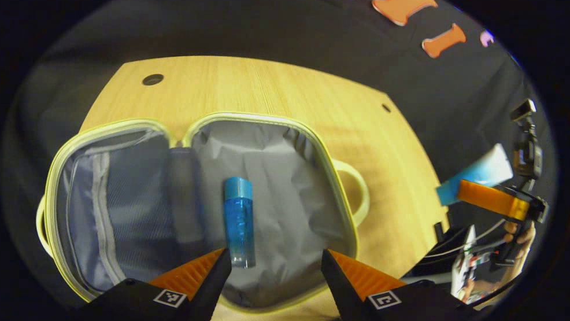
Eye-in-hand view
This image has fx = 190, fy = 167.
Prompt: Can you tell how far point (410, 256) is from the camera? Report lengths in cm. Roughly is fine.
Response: 29 centimetres

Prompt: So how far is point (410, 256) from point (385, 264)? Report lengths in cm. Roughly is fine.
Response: 10 centimetres

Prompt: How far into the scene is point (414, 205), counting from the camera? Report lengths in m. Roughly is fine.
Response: 0.38 metres

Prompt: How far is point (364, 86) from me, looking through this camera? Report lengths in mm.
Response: 615 millimetres

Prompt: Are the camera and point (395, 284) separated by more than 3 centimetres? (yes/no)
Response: yes

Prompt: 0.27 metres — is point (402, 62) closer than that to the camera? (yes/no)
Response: no

